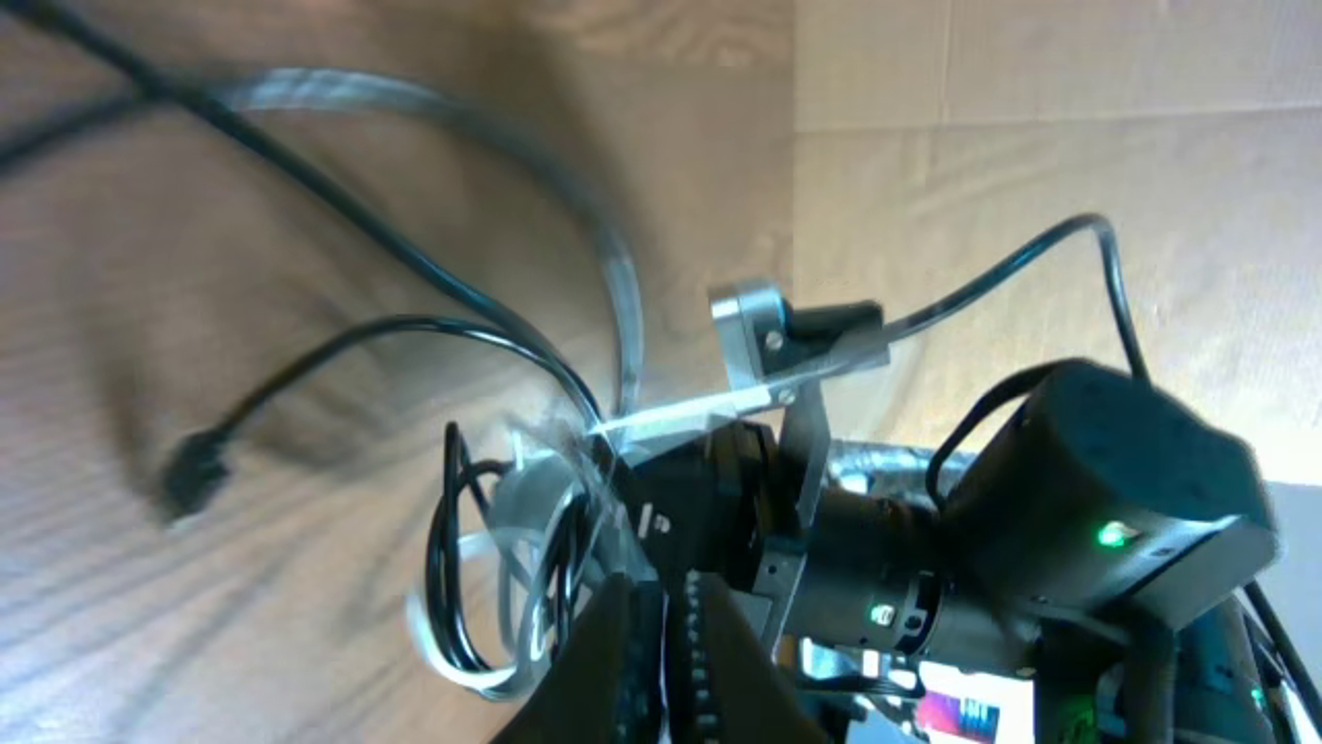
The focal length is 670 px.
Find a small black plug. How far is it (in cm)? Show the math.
Location: (195, 478)
Opposite edges: (195, 435), (195, 513)
Apparent size = 513 − 435 = 78 px
Actual size ≈ 2.5 cm
Depth = focal length × actual size ÷ apparent size = 670 × 2.5 ÷ 78 = 21.5 cm
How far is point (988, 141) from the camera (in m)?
0.76
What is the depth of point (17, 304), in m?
0.16
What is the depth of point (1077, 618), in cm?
20.5
